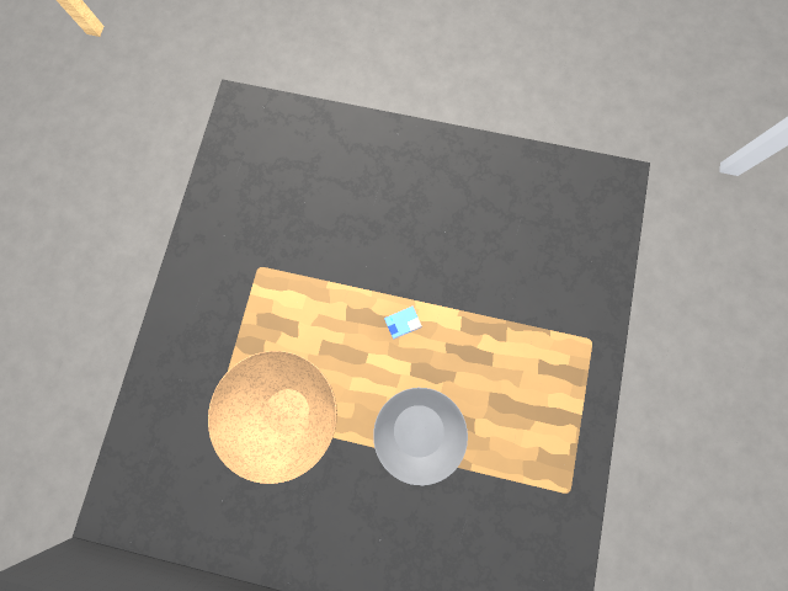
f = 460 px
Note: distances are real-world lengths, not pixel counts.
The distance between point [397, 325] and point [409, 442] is 8.4 inches.
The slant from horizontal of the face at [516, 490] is 0°.
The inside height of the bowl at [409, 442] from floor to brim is 2.7 inches.
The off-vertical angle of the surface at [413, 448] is 89°.
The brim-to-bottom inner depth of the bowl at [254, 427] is 3.9 inches.
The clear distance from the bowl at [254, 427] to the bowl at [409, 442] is 2.5 inches.
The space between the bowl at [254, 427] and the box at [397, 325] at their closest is 5.7 inches.
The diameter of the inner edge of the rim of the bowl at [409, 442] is 6.1 inches.
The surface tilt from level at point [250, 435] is 45°.
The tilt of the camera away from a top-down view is 11°.
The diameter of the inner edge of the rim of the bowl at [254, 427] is 8.2 inches.
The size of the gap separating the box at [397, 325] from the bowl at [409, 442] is 4.0 inches.
